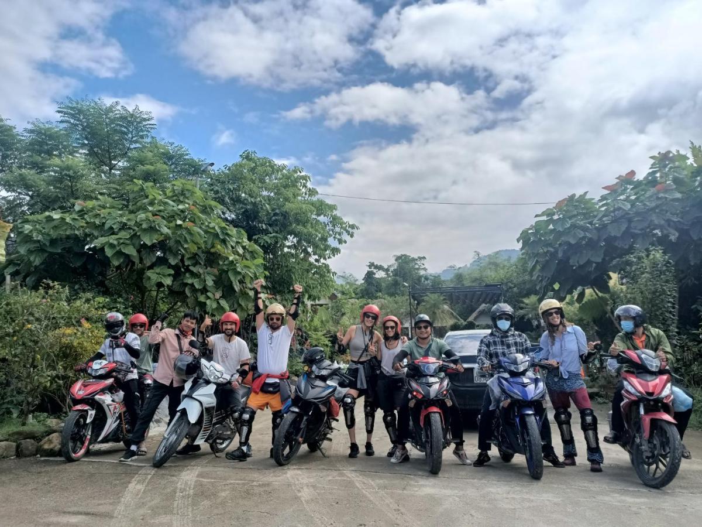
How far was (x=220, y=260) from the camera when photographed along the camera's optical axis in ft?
31.8

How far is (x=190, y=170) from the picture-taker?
1750 cm

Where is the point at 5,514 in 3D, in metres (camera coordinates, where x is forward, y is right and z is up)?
(4.05, -2.68, -1.95)

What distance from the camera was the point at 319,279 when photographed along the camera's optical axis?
48.6 feet

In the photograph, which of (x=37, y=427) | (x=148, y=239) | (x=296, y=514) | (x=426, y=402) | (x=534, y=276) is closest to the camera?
(x=296, y=514)

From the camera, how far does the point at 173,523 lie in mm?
3869

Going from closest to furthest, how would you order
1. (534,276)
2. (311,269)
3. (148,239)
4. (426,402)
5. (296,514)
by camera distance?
(296,514) < (426,402) < (148,239) < (534,276) < (311,269)

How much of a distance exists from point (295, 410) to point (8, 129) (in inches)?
661

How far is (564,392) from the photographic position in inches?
217

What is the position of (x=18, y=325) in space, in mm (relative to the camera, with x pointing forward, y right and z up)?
(6453, -4112, -770)

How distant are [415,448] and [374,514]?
7.72ft

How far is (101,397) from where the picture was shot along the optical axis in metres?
5.77

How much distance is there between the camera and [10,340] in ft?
21.1

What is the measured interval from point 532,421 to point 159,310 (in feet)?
25.1

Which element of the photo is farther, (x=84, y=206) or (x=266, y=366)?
(x=84, y=206)

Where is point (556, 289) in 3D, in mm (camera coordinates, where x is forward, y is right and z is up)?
(11070, 4362, -552)

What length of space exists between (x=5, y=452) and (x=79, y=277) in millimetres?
3984

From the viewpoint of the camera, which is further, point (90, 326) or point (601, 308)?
point (601, 308)

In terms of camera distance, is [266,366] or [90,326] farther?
[90,326]

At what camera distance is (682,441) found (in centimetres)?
651

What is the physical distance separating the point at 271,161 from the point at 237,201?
2.09 m

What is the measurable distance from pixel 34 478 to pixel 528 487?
15.3 ft

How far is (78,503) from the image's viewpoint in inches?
169
